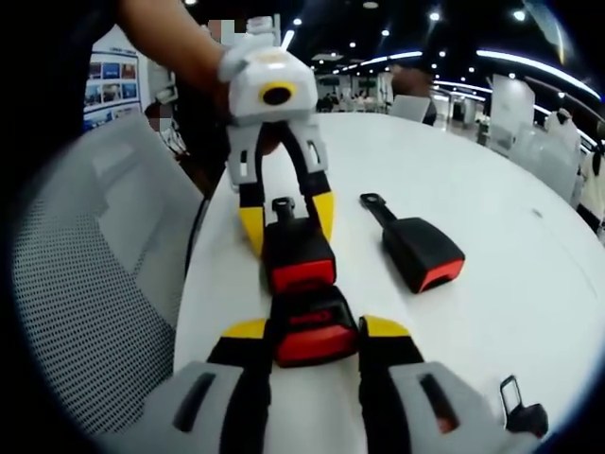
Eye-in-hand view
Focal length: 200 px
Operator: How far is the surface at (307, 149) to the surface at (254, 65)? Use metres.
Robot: 0.094
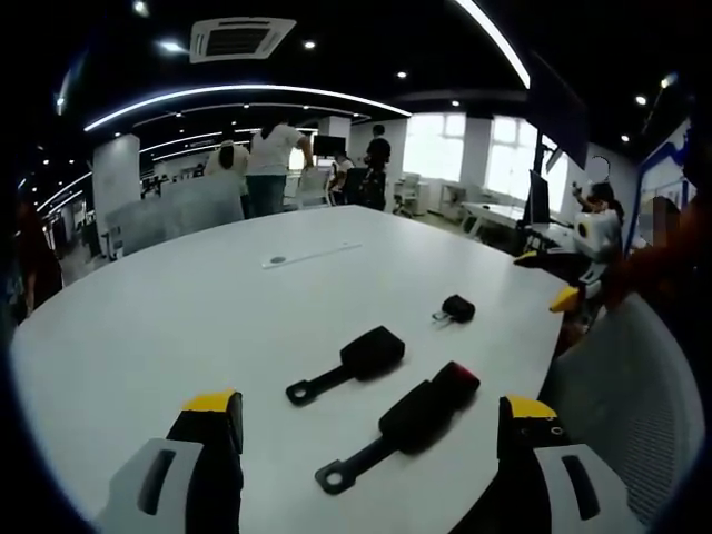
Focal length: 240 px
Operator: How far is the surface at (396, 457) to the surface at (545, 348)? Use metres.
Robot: 0.323
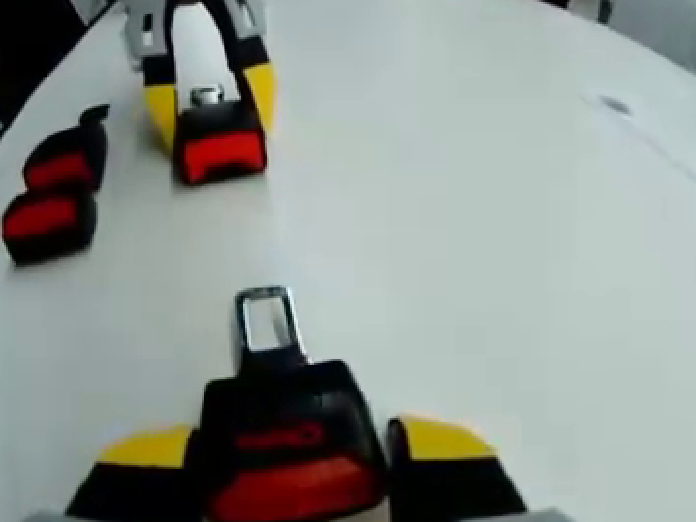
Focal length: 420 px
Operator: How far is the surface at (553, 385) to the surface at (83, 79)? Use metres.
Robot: 0.544
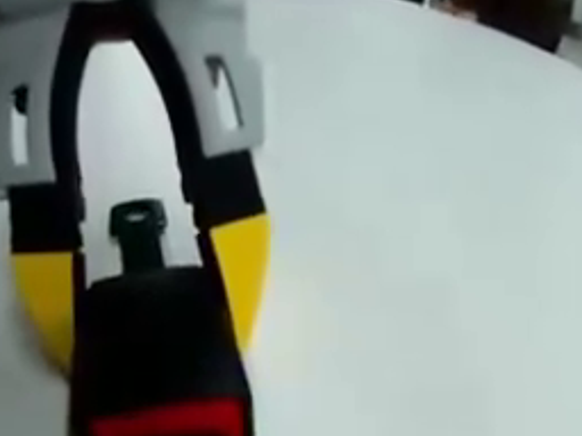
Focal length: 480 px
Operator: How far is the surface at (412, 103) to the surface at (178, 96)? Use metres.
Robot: 0.337
